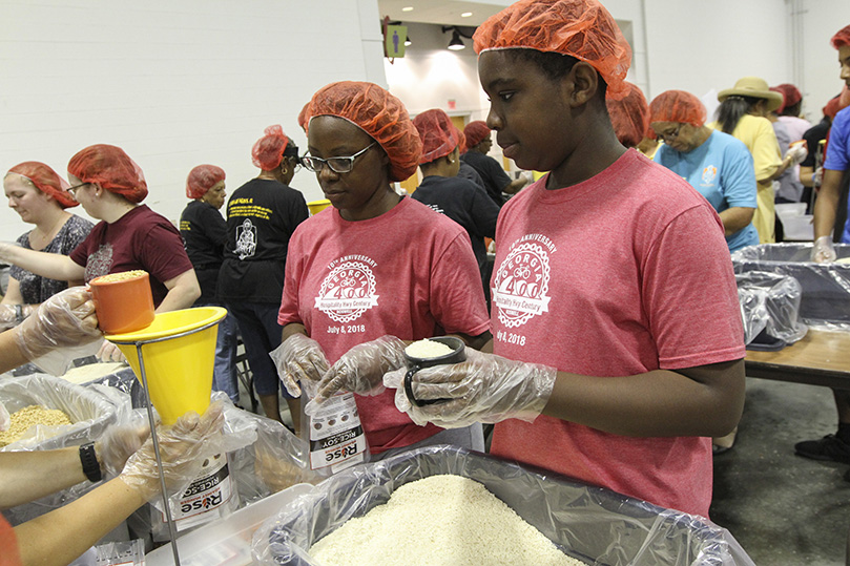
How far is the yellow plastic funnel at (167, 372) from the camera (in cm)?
96.5
